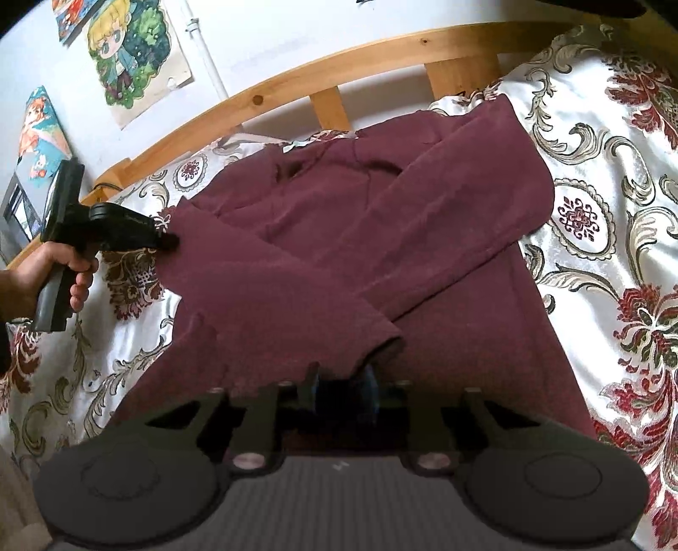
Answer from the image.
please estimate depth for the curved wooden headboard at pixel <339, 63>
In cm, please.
~38.2 cm

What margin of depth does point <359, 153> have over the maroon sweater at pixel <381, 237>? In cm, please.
~6.2 cm

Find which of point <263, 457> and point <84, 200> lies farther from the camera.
point <84, 200>

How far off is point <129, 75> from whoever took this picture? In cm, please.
~44.4 cm

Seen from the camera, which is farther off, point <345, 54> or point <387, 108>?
point <387, 108>

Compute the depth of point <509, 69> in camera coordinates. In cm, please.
~33.4 cm

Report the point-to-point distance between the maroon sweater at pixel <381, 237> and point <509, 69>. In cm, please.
~37.7 cm

